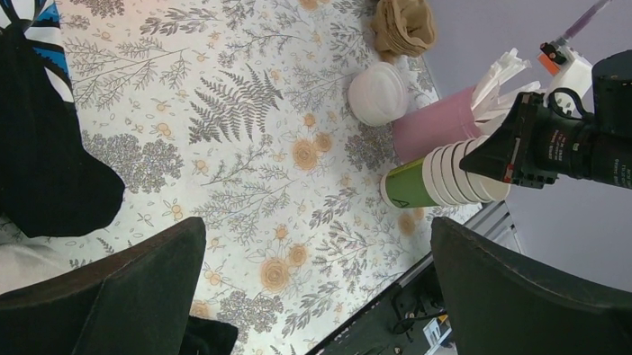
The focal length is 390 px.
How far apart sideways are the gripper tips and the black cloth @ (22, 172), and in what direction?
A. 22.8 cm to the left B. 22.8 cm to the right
A

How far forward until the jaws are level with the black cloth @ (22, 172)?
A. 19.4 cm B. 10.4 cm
B

